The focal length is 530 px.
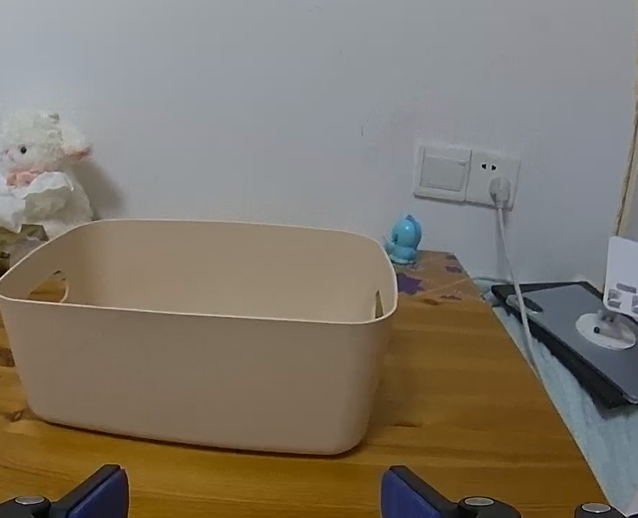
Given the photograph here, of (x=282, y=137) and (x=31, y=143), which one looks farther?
(x=282, y=137)

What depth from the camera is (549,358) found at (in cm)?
68.1

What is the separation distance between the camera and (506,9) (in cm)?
74.8

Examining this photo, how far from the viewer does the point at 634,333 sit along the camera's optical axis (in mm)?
710

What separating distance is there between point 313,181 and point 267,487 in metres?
0.568

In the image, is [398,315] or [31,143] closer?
[398,315]

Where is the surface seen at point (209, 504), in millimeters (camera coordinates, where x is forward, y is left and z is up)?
(318, 71, -160)

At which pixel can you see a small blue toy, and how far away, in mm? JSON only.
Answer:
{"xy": [404, 239], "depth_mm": 778}

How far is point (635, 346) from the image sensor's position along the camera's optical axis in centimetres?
67.8

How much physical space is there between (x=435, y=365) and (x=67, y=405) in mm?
345

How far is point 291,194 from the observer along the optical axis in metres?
0.841

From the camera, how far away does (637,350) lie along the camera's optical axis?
670mm

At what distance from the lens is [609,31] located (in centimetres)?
75.5

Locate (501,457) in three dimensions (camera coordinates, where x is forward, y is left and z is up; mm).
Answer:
(389, -149, -152)

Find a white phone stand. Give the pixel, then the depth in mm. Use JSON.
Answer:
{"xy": [616, 293], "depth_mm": 647}

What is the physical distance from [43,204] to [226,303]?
1.152 feet

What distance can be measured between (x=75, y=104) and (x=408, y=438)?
0.704 meters

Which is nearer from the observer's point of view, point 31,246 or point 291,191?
point 31,246

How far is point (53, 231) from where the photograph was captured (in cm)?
69.9
